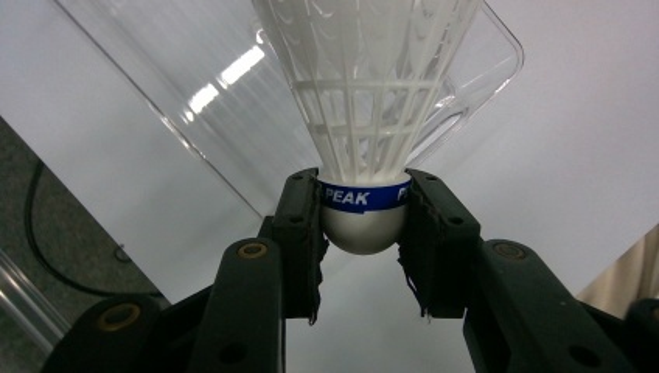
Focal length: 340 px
### Give me the depth of pixel (78, 114). Use a full sentence.
Pixel (78, 114) sits 226 mm from the camera.

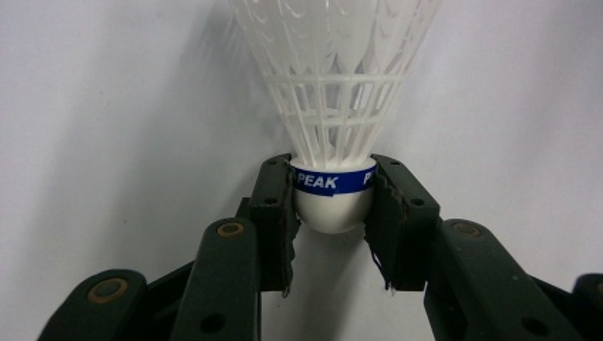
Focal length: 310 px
### Give me the depth of pixel (339, 172). Use a full sentence.
Pixel (339, 172) sits 80 mm from the camera.

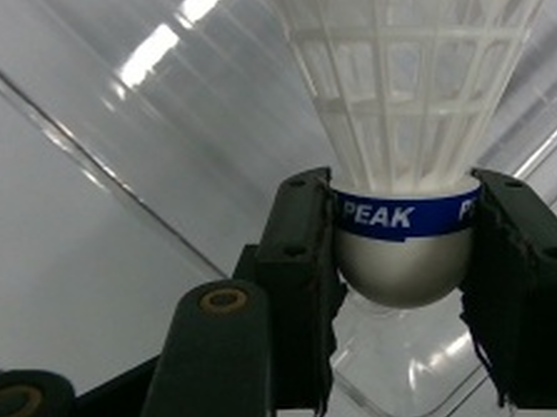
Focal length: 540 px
### Give me the depth of pixel (88, 225). Use a full sentence.
Pixel (88, 225) sits 185 mm from the camera.

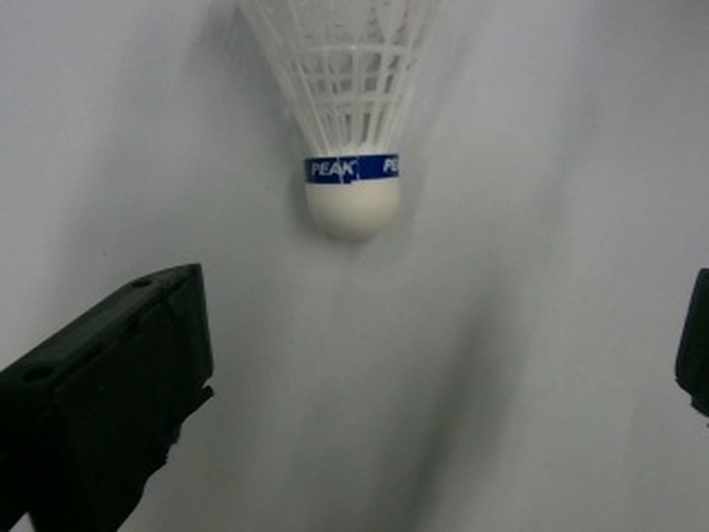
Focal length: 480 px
### Give me the depth of pixel (326, 346). Use a full sentence.
Pixel (326, 346) sits 143 mm from the camera.

